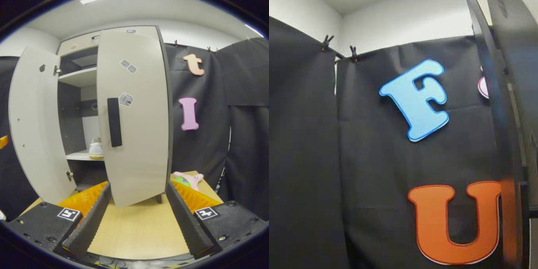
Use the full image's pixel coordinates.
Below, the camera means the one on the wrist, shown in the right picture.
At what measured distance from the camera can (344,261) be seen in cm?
73.6

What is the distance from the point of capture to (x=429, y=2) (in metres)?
1.367

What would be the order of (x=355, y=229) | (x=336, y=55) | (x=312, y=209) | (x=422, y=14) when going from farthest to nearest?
1. (x=422, y=14)
2. (x=336, y=55)
3. (x=355, y=229)
4. (x=312, y=209)

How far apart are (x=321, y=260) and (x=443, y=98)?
76.8 centimetres

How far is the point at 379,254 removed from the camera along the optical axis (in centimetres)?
78.7

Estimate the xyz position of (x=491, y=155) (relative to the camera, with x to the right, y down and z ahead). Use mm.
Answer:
(306, 73, 840)

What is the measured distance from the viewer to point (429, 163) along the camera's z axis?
2.892 ft

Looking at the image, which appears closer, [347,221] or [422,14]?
[347,221]

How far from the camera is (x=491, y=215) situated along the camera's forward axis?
75.2cm

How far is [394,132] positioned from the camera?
0.942 metres

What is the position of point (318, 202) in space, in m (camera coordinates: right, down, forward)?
(-0.268, 0.230, 0.732)

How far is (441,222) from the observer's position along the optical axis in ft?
2.616

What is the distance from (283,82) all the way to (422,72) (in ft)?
1.706

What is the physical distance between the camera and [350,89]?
3.241 feet

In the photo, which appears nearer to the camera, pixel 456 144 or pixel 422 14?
pixel 456 144

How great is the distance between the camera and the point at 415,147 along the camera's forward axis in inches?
35.83

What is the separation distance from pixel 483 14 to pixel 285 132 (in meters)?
0.617

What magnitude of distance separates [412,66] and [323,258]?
2.835 feet

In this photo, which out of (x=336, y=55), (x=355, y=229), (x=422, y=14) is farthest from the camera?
(x=422, y=14)

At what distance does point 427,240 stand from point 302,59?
0.842 metres

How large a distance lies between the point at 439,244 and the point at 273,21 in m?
1.049

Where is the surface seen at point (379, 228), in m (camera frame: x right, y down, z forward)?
(-0.085, 0.365, 0.815)
